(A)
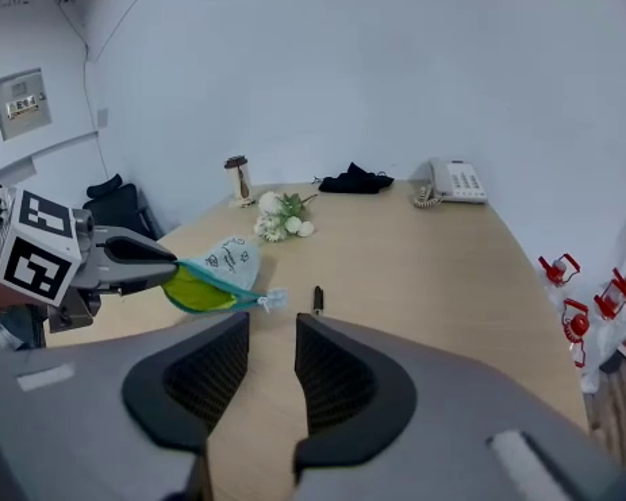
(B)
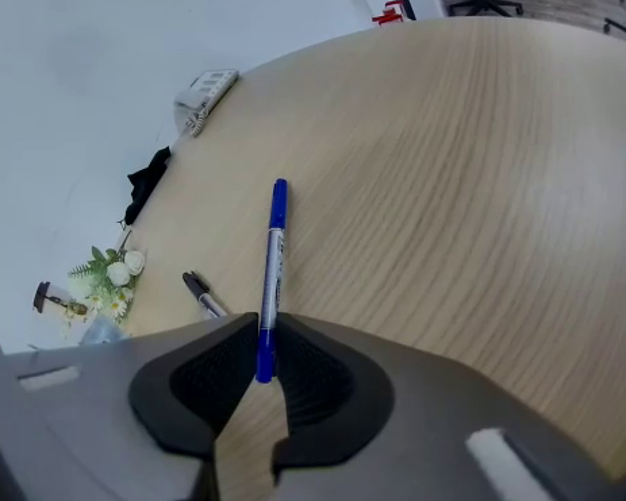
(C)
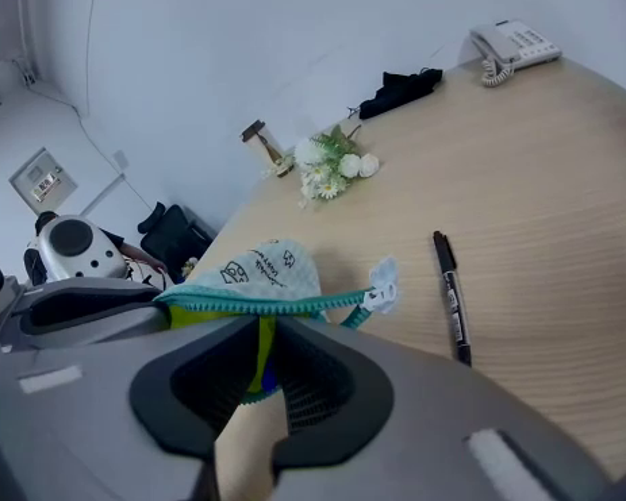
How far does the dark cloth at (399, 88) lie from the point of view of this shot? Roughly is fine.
18 inches
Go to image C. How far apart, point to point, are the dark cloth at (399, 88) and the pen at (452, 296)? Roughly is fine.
22 inches
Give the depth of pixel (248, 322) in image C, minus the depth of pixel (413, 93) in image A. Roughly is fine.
-18 inches
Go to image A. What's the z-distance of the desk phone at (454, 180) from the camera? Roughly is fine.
22 inches
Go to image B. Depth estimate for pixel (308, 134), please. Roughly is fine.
7 inches
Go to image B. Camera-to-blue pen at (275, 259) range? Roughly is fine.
5 inches
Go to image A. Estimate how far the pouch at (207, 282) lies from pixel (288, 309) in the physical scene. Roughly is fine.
6 inches
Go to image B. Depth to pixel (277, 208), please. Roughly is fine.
6 inches
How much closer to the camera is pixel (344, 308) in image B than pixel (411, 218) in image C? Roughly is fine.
5 inches
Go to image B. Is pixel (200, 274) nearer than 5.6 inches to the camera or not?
no
